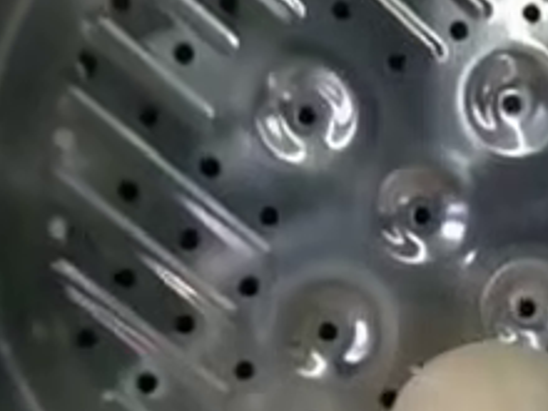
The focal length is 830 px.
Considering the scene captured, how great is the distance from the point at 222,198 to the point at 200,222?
0.011m

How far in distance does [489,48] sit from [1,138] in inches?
6.29

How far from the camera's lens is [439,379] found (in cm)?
22.9

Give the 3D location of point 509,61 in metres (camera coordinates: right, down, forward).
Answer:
(0.083, -0.051, 0.288)

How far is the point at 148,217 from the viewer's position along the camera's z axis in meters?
0.288

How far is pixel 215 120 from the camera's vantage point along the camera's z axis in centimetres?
28.7

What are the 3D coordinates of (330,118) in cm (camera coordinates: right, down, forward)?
(2.0, -2.9, 28.7)

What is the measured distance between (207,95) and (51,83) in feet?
0.154

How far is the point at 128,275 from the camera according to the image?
28.9cm

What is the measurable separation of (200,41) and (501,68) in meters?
0.102

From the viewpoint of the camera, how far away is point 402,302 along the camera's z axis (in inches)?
11.31

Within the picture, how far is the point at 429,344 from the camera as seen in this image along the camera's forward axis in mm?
287

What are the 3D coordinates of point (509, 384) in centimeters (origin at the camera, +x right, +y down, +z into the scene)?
(6.6, 5.0, 22.2)

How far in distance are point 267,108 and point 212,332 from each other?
7.7 centimetres

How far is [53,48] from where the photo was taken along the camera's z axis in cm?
28.0

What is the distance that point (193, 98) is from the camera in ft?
0.942

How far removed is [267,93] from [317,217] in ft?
0.145

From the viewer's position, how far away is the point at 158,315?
28.8 cm
